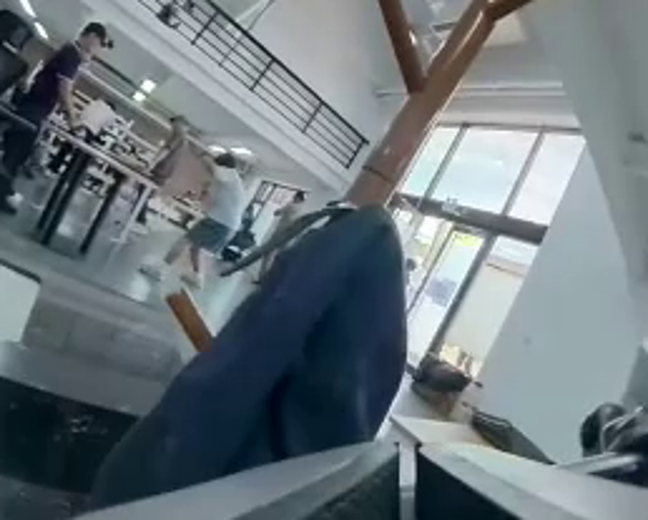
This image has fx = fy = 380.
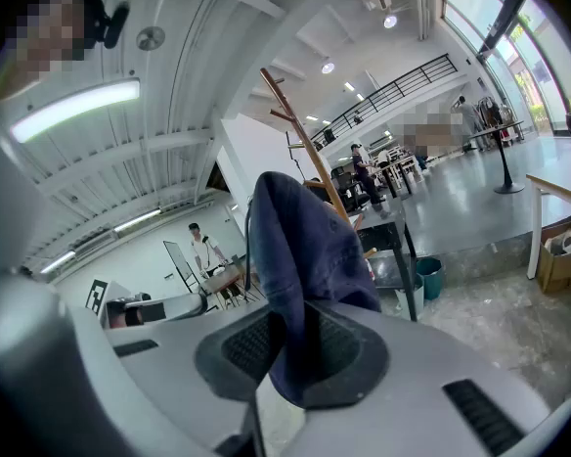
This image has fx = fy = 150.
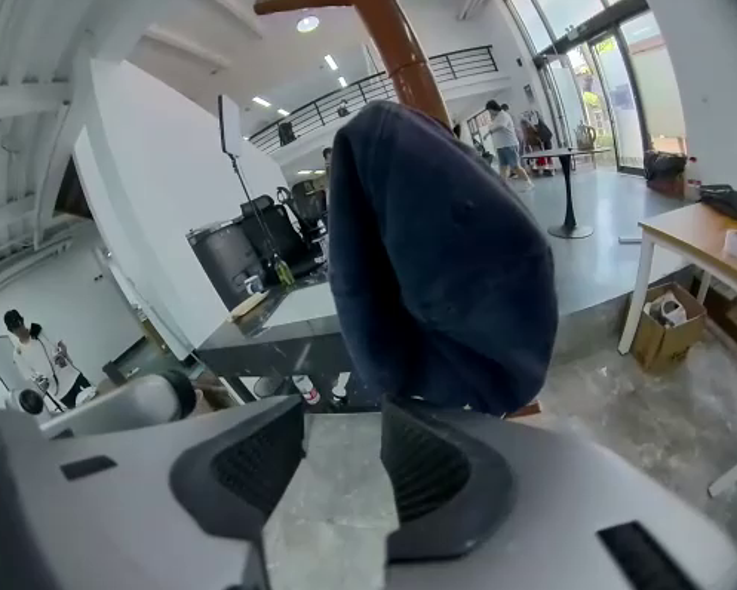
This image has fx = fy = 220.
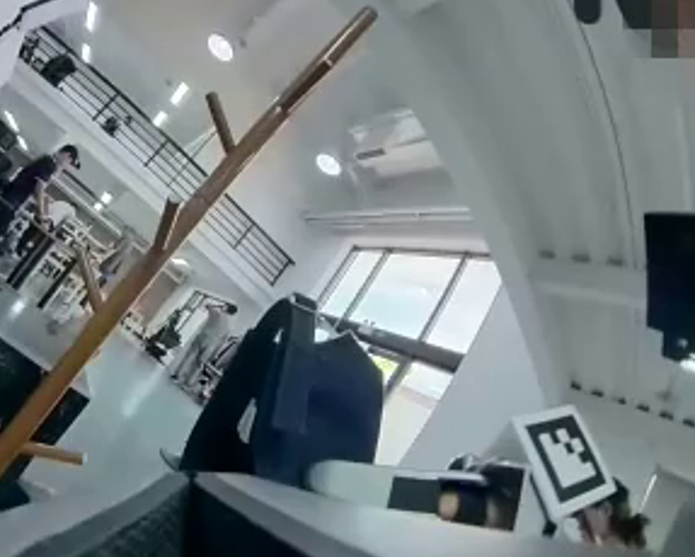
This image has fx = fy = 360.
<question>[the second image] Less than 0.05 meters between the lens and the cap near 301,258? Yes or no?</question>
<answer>No</answer>
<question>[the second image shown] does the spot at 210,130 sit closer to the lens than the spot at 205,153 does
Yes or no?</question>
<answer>Yes</answer>
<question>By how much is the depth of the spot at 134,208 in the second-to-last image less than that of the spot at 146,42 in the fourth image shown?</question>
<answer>3.73 meters</answer>
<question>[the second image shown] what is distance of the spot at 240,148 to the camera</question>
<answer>~1.87 meters</answer>
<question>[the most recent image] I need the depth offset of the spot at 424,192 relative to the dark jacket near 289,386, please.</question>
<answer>~5.63 meters</answer>
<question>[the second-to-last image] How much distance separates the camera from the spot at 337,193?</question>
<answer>~0.11 meters</answer>
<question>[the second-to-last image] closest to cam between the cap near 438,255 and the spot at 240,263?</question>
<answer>The cap near 438,255</answer>
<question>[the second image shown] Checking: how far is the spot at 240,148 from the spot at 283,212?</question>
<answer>~2.18 meters</answer>
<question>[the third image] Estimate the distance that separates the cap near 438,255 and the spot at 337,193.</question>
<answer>~0.06 meters</answer>
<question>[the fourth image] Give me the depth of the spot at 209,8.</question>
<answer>~4.81 meters</answer>
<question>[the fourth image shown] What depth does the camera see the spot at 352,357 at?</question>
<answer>~0.26 meters</answer>
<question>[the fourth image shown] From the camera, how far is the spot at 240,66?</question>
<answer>~5.42 meters</answer>
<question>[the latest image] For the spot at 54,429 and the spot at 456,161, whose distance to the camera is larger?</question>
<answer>The spot at 456,161</answer>
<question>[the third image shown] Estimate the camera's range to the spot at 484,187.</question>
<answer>~0.10 meters</answer>
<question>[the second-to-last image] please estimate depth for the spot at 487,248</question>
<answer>~0.11 meters</answer>
